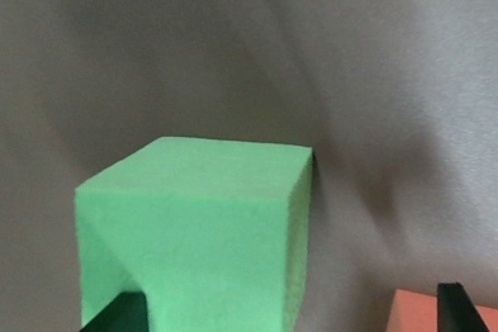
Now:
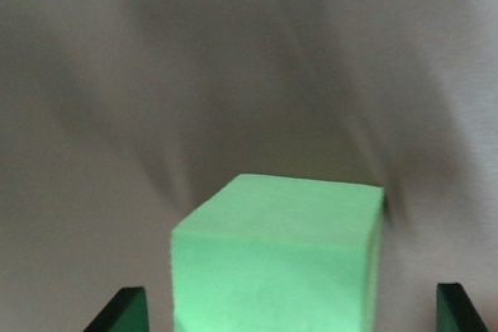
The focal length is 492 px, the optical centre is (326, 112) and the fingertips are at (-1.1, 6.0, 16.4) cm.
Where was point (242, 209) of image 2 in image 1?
[158, 167]
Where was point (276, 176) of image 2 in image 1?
[200, 138]
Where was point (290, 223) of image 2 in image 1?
[208, 174]
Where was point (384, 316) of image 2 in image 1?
[311, 278]
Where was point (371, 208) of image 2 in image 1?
[298, 165]
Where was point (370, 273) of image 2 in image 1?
[296, 230]
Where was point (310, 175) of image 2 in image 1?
[236, 137]
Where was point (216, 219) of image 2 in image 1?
[127, 177]
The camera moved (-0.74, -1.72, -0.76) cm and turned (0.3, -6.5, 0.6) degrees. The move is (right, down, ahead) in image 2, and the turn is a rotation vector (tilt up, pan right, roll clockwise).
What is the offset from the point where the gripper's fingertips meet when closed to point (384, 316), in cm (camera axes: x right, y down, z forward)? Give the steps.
Match in image 1: (311, 278)
Lens distortion: small
Corrected for the turn = (311, 278) rotated by (-0.3, 6.5, -0.6) degrees = (369, 281)
Parallax in y = 281 − 316 = -35 px
Pixels from centre = 281 − 112 = 169 px
Depth = (focal length × move down − pixels from centre × move ahead) / parallax = (492 × (-1.72) − 169 × (-0.76)) / (-35) = (-846.24 − (-128.44)) / (-35) = -717.8 / (-35) = 20.5 cm
Right of the camera = (x − centre x) × depth / focal length = (384 − 326) × 20.5 / 492 = 2.4 cm
Down from the camera = (y − centre y) × depth / focal length = (316 − 112) × 20.5 / 492 = 8.5 cm
From the fingertips = (right, down, depth) − fingertips = (2.4, 8.5, 20.5) − (-1.1, 6.0, 16.4) = (3.5, 2.5, 4.1) cm
Would the fingertips close on that exact spot? no
